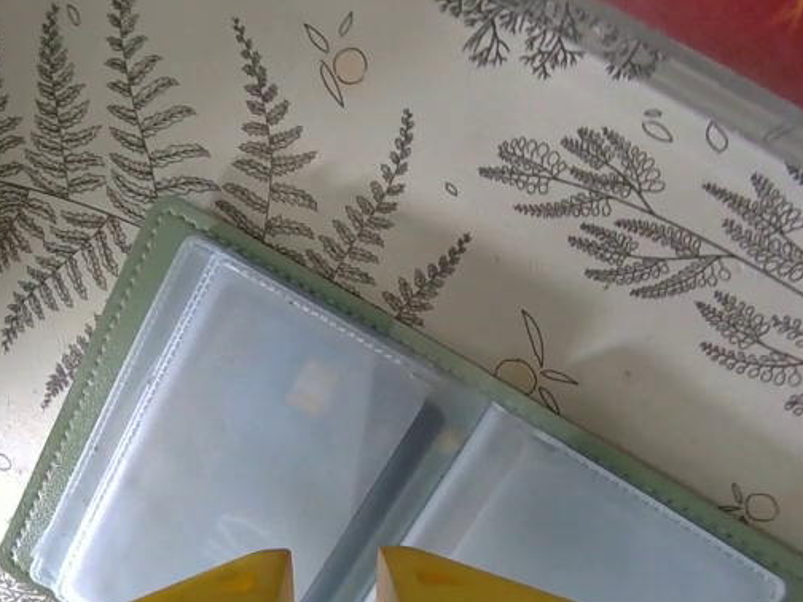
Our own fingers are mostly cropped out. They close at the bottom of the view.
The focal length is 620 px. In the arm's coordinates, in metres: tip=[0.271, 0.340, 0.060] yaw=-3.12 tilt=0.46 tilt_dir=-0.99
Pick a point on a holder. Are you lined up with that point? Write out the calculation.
Holder: at (563, 519)
Where the gripper would land: (378, 504)
Error right in the image ≈ 0.036 m
Error up in the image ≈ -0.002 m
Image right, in the arm's axes = (cos(yaw), sin(yaw)) = (cos(-3.12), sin(-3.12)) = (-1.000, -0.022)
Image up, in the arm's axes = (-sin(yaw), cos(yaw)) = (0.022, -1.000)
Move = error right × image right + error up × image up = 0.036 × (-1.000, -0.022) + (-0.002) × (0.022, -1.000) = (-0.036, 0.001) m
Target = tip + move = (0.271, 0.340) + (-0.036, 0.001) = (0.235, 0.341) m
Length of the move = √((-0.036)² + 0.001²) = 0.036 m
Lined up (within 0.02 m)? 0.036 ≥ 0.02, so no
